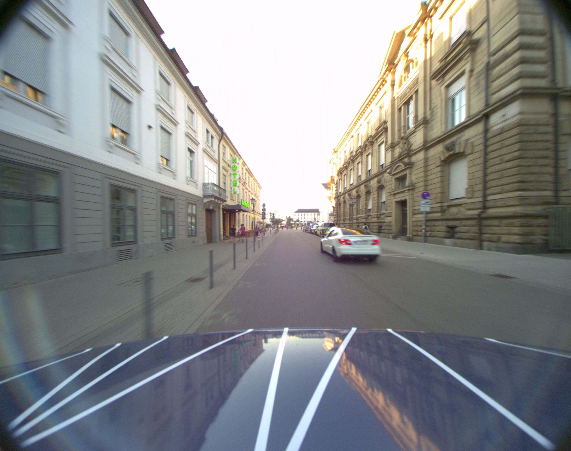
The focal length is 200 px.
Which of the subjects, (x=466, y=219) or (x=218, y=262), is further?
(x=466, y=219)

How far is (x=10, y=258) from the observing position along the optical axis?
4.94 meters

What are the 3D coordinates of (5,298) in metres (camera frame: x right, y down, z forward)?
(-6.59, 1.66, 4.70)

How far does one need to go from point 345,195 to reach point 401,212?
18.4 meters

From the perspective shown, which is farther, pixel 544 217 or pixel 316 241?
pixel 316 241

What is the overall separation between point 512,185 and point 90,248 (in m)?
17.7

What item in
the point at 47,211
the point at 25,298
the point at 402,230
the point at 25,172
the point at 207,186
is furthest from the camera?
the point at 402,230

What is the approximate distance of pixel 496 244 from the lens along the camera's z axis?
32.8 feet

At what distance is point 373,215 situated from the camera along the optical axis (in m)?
24.9

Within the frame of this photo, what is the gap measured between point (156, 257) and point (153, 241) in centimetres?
85

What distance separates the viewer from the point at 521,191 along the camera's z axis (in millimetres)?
9001

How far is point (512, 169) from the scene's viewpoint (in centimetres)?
933

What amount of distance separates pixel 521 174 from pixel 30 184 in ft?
58.6

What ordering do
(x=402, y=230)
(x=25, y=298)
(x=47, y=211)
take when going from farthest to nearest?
1. (x=402, y=230)
2. (x=47, y=211)
3. (x=25, y=298)

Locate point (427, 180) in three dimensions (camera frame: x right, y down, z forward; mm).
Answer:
(10556, -3528, 15081)

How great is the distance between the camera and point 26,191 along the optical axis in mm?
6026

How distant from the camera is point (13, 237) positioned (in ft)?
18.9

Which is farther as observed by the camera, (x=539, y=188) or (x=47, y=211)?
(x=539, y=188)

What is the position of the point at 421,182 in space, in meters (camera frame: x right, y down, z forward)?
(10.51, -3.50, 15.66)

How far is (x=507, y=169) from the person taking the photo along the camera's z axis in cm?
953

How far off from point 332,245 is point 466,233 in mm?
9291

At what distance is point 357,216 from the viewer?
30658 millimetres

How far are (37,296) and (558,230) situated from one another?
727 inches
